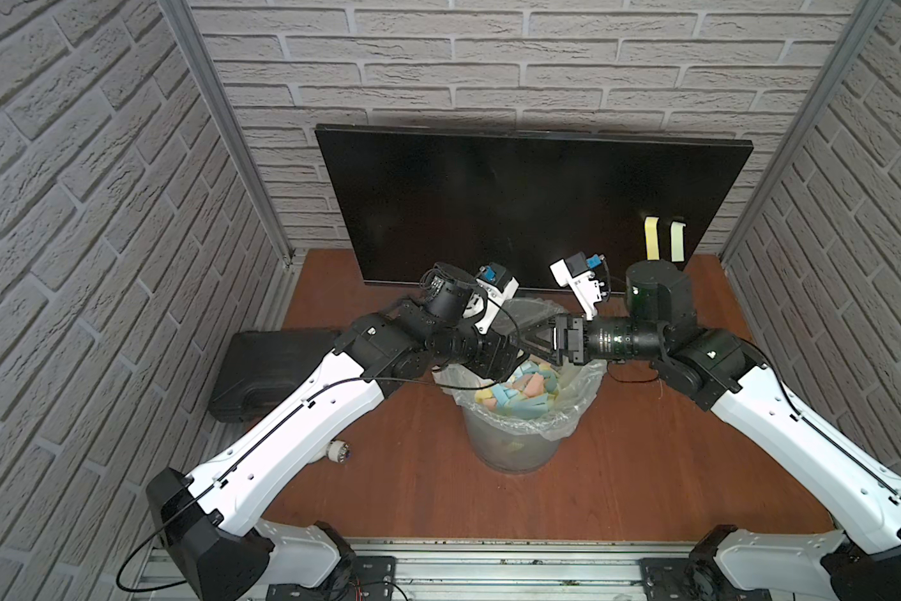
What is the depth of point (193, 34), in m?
0.825
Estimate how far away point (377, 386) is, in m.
0.471
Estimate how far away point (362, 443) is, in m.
0.898
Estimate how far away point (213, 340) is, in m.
0.943
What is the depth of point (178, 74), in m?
0.825
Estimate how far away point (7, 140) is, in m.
0.522
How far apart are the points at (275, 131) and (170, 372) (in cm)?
53.2
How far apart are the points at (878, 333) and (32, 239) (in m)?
1.240
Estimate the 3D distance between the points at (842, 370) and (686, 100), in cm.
60.1
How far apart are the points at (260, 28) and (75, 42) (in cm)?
30.9
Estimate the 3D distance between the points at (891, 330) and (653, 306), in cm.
52.9
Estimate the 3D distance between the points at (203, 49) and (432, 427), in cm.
83.0
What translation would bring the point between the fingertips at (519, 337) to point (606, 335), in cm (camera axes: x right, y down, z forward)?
10.4, -0.9, -7.4
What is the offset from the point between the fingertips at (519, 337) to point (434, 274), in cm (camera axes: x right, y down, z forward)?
-10.7, -8.2, -12.5
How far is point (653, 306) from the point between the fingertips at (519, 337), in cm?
19.6
